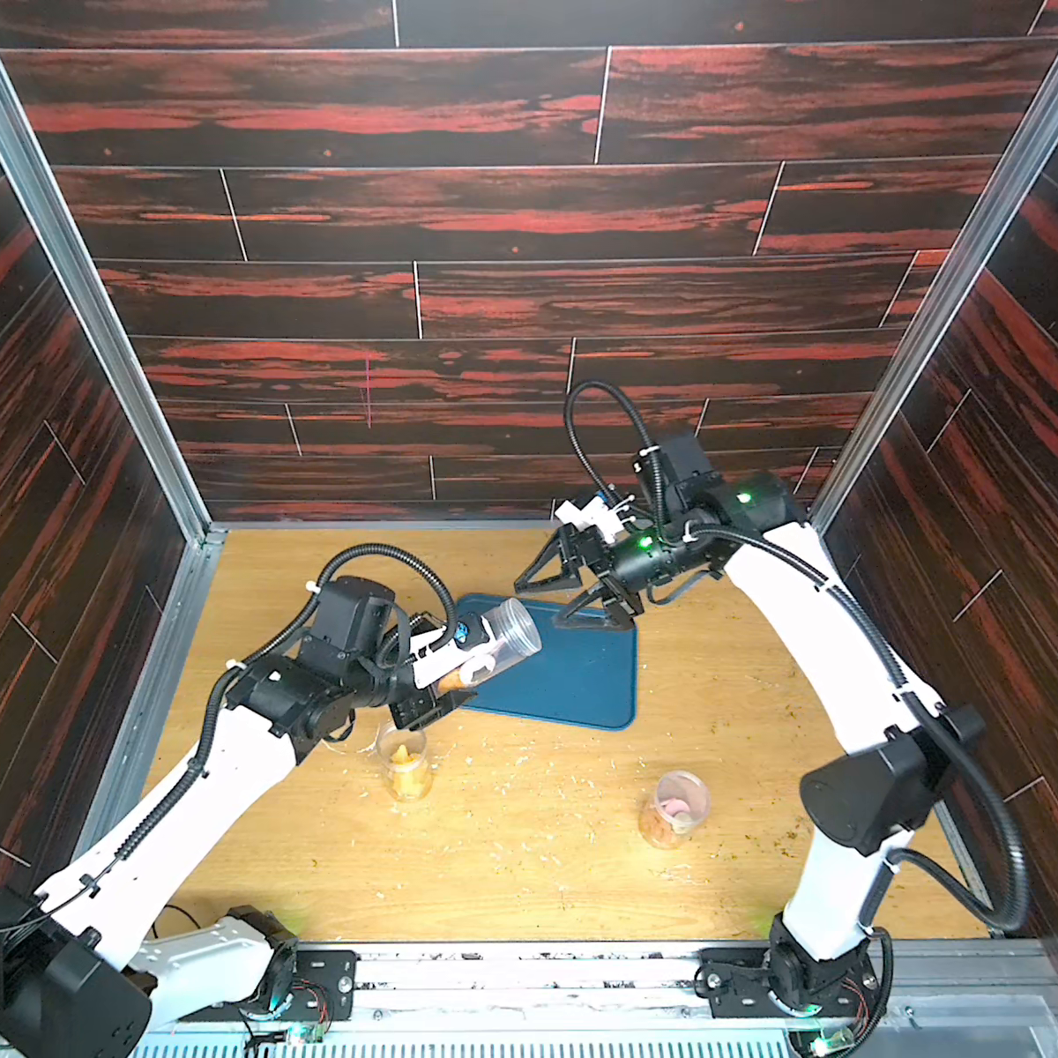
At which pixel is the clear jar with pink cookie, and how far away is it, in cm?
(679, 809), 83.7 cm
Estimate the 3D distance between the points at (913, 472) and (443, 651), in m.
0.83
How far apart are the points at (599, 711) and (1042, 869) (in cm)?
54.9
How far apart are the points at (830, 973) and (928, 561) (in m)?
0.61
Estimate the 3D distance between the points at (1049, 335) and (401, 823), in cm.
99.1
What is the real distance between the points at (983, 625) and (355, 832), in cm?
87.3
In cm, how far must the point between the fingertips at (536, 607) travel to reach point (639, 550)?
13.4
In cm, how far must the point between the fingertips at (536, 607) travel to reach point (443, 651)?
13.6
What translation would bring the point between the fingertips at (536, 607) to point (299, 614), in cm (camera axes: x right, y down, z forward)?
-22.6, 0.2, -12.8
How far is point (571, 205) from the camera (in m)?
0.81
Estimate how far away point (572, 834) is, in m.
0.87
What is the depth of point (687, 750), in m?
0.95
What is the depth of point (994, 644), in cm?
83.2
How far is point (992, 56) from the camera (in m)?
0.71
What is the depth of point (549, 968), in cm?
78.0
